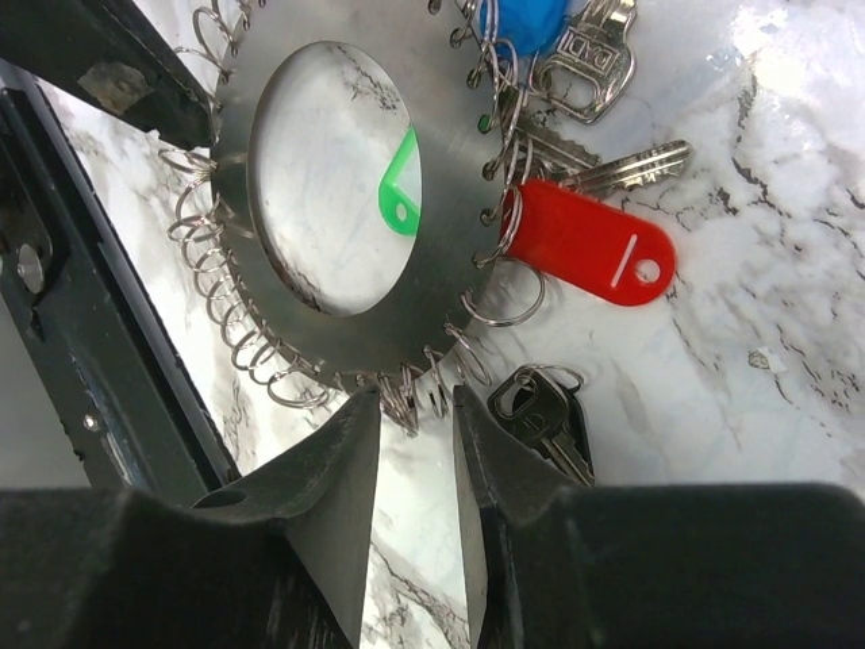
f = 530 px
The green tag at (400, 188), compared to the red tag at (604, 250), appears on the left side in the image.
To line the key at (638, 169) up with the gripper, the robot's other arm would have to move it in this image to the left.
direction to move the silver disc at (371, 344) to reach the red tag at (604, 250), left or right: right
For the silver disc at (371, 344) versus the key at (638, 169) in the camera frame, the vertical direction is down.
